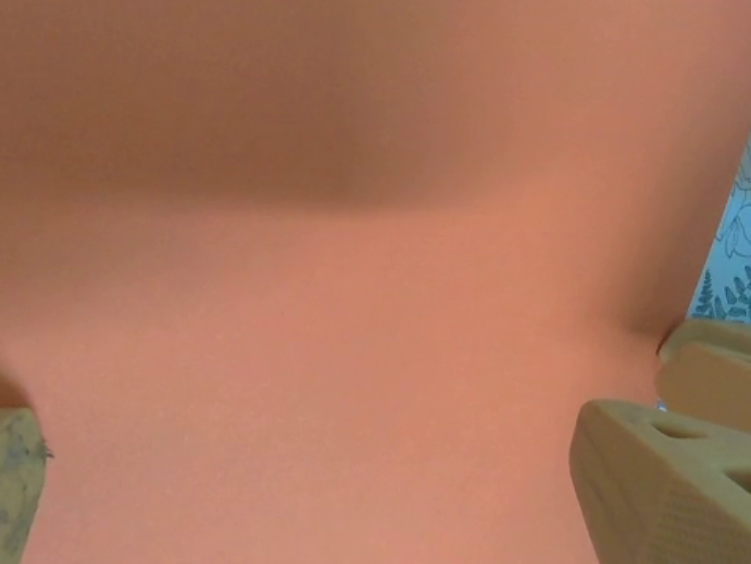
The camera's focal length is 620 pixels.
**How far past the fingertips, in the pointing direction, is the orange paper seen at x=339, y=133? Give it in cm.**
3.0

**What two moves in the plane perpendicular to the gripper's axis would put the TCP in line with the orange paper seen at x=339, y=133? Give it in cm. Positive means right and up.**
[0.6, 3.7]

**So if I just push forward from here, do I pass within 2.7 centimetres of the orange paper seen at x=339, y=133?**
No

